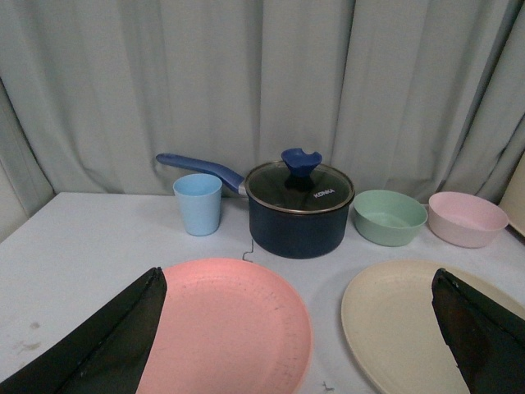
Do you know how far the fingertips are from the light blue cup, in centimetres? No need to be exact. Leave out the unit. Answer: 41
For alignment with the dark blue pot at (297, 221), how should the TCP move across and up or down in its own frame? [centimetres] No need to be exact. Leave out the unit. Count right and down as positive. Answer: [4, 18]
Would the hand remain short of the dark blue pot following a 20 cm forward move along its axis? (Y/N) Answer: Y
